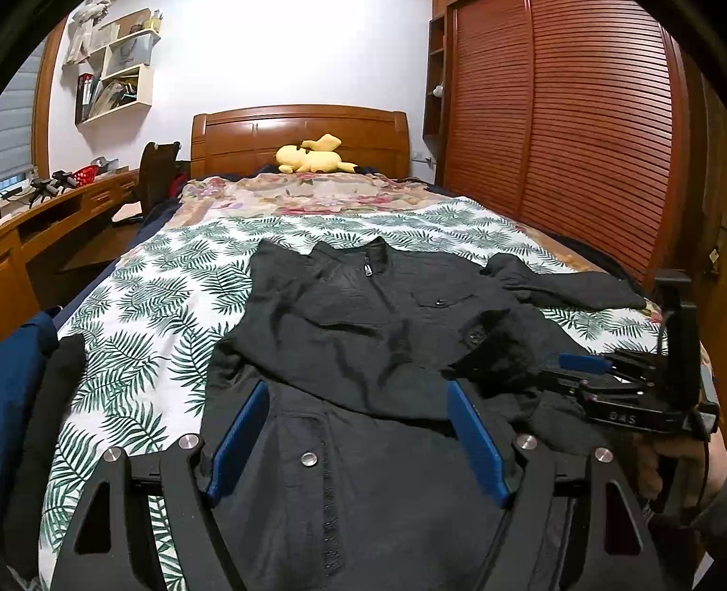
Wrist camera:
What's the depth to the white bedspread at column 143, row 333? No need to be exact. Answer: It's roughly 33 centimeters from the lens.
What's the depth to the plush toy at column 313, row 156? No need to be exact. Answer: It's roughly 145 centimeters from the lens.
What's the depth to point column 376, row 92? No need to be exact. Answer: It's roughly 157 centimeters from the lens.
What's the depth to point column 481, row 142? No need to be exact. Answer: It's roughly 120 centimeters from the lens.
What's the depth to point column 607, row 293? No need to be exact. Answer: It's roughly 48 centimeters from the lens.
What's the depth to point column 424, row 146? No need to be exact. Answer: It's roughly 183 centimeters from the lens.
